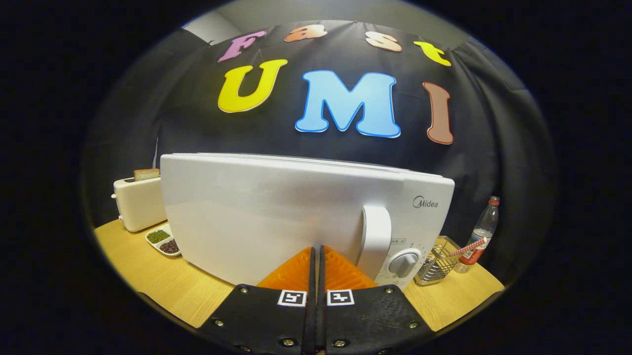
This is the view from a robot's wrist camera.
the point at <216, 238> depth (mm) = 153
the point at <225, 225> camera distance (mm) = 146
depth diff the point at <443, 154> - the point at <244, 191> (mm) = 312
depth margin the point at <314, 71> over the point at <349, 215> (mm) = 313
